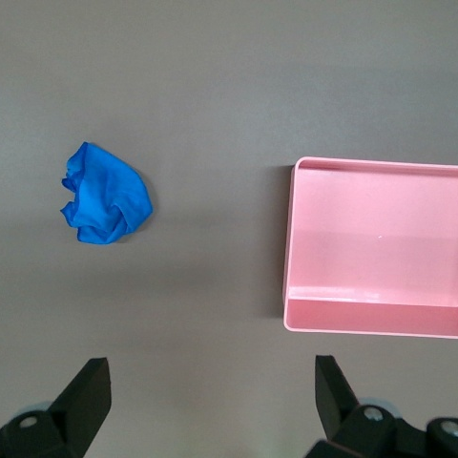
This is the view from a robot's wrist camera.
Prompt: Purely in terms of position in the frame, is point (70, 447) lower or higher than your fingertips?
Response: Lower.

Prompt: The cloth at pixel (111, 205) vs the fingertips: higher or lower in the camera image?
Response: Higher.

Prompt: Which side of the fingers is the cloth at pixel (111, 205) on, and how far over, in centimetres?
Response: Left by 17.2 centimetres.

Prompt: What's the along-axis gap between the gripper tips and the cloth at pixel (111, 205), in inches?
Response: 15.4 inches.

